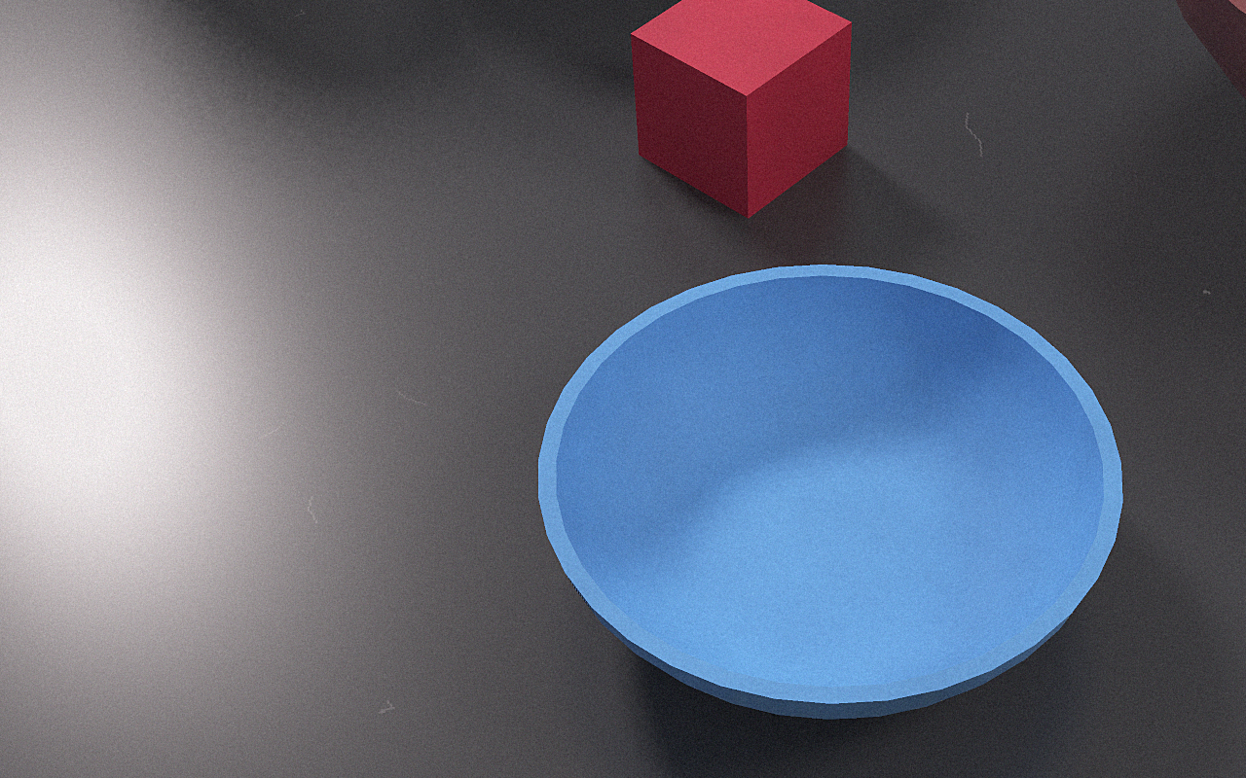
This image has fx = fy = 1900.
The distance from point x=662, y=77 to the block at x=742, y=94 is 2.3 cm.
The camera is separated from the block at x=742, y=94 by 37.4 cm.
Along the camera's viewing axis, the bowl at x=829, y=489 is 33.9 cm out.
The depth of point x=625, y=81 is 43.1 cm.
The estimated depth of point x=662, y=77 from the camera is 39.0 cm.
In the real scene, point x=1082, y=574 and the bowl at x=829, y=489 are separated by 5.7 cm, point to point.
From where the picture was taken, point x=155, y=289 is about 39.2 cm away.
